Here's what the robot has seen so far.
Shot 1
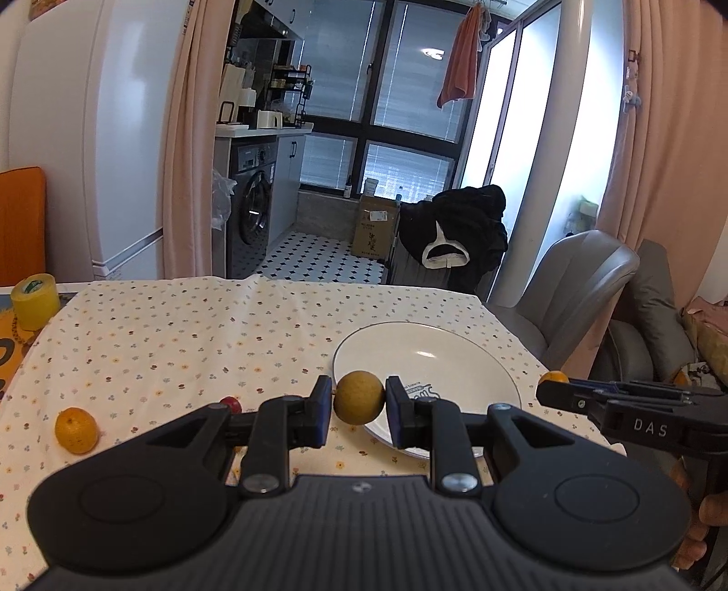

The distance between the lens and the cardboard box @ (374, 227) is 253.4 cm.
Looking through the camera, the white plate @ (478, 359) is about 39.8 cm away.
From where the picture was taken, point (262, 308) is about 46.6 cm away.
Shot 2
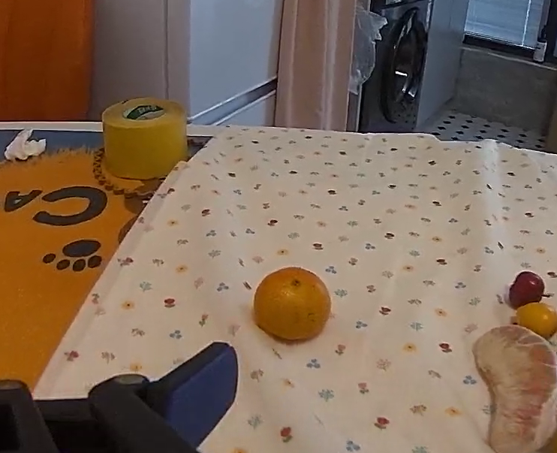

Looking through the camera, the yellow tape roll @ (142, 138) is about 47.7 cm away.
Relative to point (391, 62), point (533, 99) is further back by 78.8 cm.
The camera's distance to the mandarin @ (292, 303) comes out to 30.4 cm.
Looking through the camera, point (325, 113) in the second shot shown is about 137.8 cm away.
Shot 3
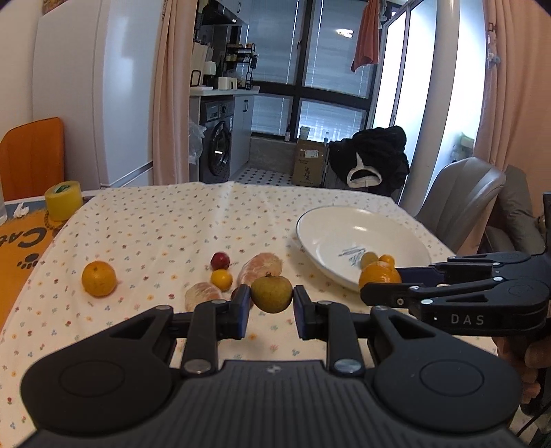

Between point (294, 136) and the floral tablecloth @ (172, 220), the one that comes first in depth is the floral tablecloth @ (172, 220).
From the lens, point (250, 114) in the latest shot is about 251.9 cm away.
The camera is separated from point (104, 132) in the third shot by 73.7 cm.
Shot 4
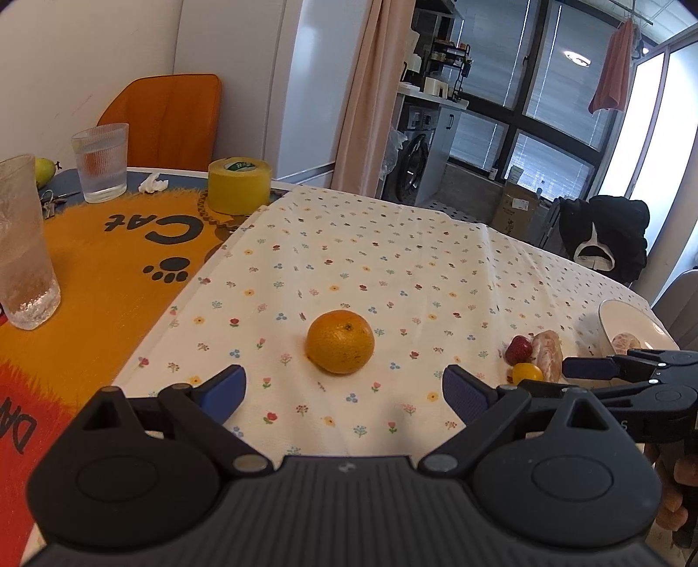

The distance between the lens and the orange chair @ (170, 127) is 76.1 cm.
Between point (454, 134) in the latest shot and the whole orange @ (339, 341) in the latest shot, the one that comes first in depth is the whole orange @ (339, 341) in the latest shot.
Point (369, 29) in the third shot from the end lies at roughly 150.1 cm from the camera.
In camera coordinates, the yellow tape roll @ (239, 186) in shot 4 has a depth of 34.4 cm.
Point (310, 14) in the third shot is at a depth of 202.4 cm.
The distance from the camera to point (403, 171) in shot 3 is 116.0 cm.
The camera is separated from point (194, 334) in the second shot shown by 31.8 cm.
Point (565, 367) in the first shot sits 113.3 cm from the camera.
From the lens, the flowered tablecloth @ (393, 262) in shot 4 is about 33.6 cm away.
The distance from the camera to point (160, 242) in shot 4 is 29.4 cm.
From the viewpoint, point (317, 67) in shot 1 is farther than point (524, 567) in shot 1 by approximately 230.0 cm.
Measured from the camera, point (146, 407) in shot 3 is 4.0 cm away.
